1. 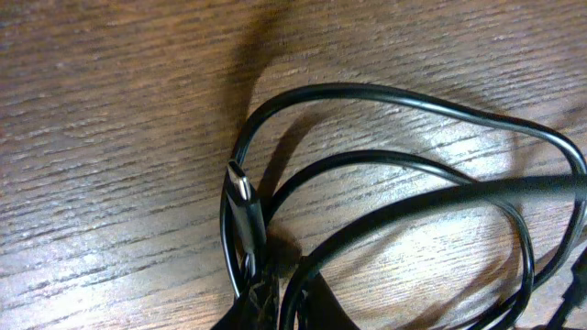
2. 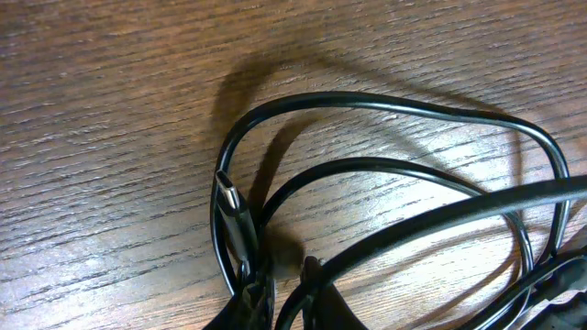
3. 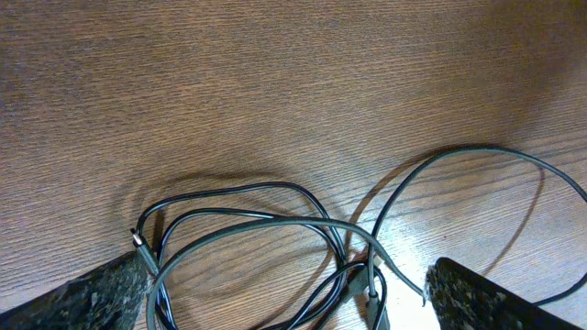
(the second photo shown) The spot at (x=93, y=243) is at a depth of 8 cm.
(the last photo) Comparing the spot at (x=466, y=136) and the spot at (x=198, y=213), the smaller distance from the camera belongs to the spot at (x=198, y=213).
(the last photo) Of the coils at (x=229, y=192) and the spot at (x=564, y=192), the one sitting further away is the spot at (x=564, y=192).
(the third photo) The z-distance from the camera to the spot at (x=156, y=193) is 16 cm.
